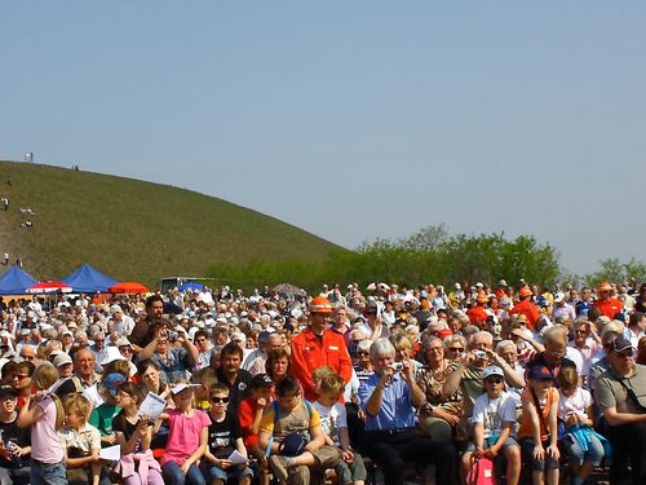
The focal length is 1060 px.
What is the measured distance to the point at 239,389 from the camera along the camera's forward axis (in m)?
9.34

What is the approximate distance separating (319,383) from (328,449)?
0.59 meters

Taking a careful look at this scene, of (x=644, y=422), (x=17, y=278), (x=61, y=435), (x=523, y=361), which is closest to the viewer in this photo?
(x=61, y=435)

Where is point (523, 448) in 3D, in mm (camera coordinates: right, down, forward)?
(1770, 1821, 9513)

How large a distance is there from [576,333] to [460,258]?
2005 inches

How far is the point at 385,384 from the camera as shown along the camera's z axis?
30.1ft

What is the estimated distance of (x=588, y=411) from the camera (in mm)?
10243

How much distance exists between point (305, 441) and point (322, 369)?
0.67m

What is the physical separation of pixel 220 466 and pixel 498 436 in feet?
8.18

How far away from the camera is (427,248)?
217 feet

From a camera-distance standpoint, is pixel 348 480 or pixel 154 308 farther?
pixel 154 308

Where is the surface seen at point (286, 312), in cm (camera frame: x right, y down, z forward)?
(-98, 184, 2785)

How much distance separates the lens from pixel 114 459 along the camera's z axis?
8.39 m

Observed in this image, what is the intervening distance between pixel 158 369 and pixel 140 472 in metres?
1.91

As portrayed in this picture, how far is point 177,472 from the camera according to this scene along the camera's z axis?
28.2 feet

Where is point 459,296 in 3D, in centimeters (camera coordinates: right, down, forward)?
(352, 142, 2782)

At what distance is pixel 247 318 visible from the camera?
22446mm

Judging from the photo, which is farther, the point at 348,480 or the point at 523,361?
the point at 523,361

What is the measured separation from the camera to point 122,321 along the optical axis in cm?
2611

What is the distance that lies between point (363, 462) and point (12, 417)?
3067mm

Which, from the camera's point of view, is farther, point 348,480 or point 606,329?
point 606,329

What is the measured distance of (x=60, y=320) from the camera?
29019 mm

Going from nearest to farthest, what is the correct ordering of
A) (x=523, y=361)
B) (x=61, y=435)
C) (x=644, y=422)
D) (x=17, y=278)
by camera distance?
(x=61, y=435)
(x=644, y=422)
(x=523, y=361)
(x=17, y=278)
